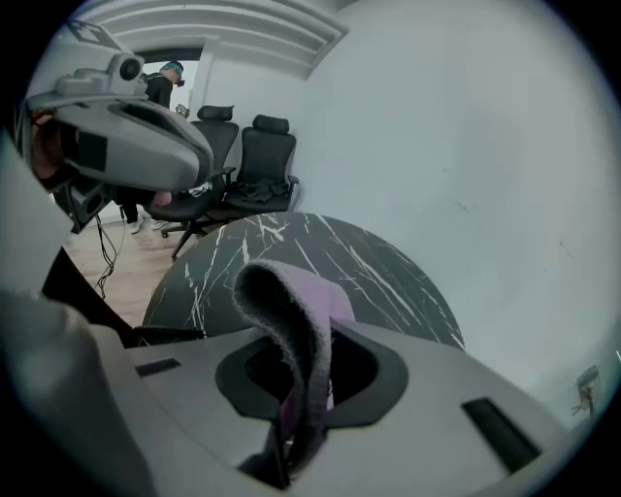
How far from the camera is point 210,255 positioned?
0.959 feet

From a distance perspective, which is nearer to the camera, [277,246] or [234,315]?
[234,315]

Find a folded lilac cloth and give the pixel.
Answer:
(281, 291)

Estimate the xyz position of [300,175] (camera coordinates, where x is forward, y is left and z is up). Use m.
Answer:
(1.292, 0.128, 0.678)

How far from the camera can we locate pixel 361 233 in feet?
1.895

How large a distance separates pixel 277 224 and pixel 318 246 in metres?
0.150

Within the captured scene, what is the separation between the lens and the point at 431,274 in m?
0.485

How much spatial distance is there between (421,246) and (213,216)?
1.472 meters

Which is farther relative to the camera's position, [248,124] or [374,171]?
[248,124]

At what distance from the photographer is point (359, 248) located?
0.488 metres

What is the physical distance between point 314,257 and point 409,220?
453 millimetres

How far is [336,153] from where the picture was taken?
0.865 m

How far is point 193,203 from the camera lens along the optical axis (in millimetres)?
822

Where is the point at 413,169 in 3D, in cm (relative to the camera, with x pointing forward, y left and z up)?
(49.8, -41.4, 32.4)

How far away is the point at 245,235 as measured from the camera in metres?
0.377

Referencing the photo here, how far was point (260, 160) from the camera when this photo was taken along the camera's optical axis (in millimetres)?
1211

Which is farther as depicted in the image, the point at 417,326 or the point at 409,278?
the point at 409,278

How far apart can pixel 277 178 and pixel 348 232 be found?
1108 mm
